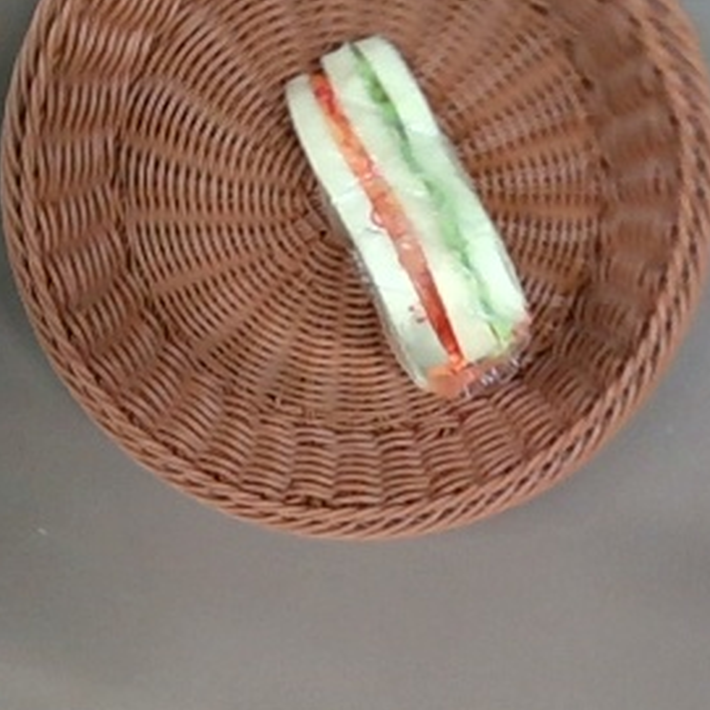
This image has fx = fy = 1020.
Question: To slide the round reddish-brown basket at pixel 111,328 away from the centre of the photo, which side of it should I push, left or right? Return JSON.
Answer: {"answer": "right"}

Question: The round reddish-brown basket at pixel 111,328 gets reached by a sideways scan starting at the image centre if the scan goes which way, left or right? Return JSON.
Answer: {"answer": "left"}

